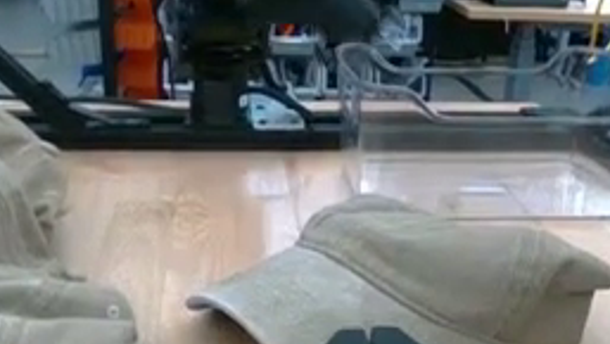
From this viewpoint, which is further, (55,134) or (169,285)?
(55,134)

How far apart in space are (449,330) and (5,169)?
0.893 feet

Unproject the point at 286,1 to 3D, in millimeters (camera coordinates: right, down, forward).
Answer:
(-13, -118, 549)

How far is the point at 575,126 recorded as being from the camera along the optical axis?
1.898 feet

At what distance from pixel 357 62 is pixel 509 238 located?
0.269m

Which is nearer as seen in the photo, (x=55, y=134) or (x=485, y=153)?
(x=485, y=153)

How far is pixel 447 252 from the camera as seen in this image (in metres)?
0.400

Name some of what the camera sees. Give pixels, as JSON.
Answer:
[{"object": "empty clear bin", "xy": [511, 129]}]

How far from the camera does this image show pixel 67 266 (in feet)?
1.640

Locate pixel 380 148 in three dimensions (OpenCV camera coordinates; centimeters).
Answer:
(5.7, -1.7, 58.9)

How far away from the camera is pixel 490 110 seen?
0.584 metres

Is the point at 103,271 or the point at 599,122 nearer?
the point at 103,271

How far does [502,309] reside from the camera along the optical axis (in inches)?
15.58

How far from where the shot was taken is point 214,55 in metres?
0.715

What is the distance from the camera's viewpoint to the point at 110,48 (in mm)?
2520

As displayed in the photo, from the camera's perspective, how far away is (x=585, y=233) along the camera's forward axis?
578 mm

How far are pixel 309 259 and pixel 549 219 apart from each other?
265 mm

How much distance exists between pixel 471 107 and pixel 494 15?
1667mm
